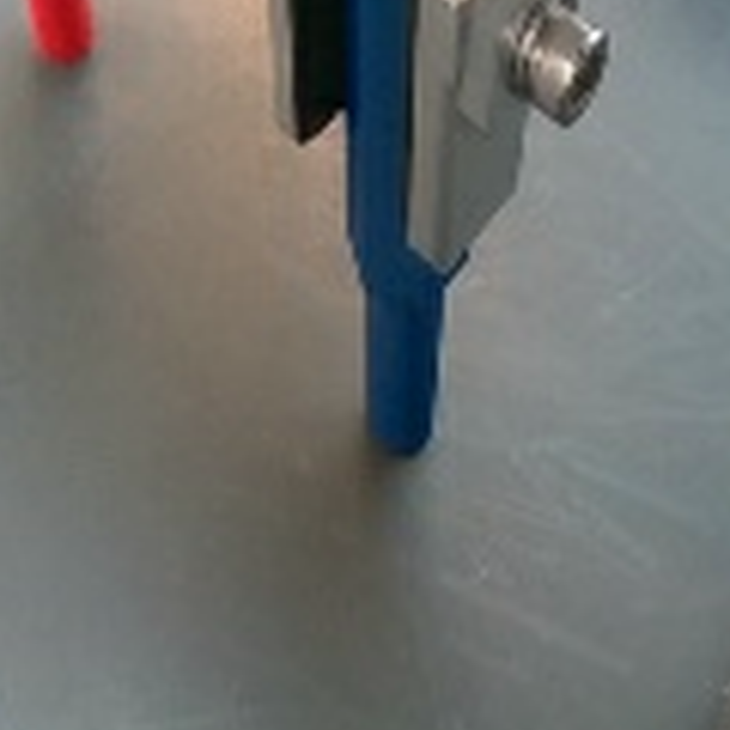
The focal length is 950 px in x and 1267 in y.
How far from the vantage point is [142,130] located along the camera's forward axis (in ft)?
0.777

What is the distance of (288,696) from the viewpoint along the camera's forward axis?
18.4cm

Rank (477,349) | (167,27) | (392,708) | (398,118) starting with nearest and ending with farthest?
(398,118) < (392,708) < (477,349) < (167,27)

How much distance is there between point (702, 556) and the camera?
0.660 ft

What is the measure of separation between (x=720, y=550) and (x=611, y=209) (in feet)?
0.227

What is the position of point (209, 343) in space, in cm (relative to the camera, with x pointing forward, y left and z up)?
(21.4, 3.5, 0.4)

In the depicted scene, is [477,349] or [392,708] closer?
[392,708]

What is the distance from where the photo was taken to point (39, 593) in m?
0.189

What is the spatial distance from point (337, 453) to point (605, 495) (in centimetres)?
5.8

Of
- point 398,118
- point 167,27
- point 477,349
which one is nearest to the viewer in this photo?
point 398,118

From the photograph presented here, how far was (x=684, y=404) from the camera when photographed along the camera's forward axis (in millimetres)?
215

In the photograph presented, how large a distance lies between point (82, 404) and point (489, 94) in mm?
121

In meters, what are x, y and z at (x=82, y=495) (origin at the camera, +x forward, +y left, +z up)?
(0.198, 0.059, -0.020)

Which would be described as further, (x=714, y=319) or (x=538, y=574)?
(x=714, y=319)

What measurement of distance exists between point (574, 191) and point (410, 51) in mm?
118

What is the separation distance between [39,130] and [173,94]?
1.34 inches

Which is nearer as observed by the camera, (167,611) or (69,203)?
(167,611)

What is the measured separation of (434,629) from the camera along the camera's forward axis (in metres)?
0.191

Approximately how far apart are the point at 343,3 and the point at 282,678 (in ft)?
0.322

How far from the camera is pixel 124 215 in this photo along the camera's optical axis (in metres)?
0.226

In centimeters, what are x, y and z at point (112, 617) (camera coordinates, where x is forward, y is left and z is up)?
(18.8, 5.0, -3.8)

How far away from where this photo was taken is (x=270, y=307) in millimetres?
219

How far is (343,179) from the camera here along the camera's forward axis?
23.5 cm
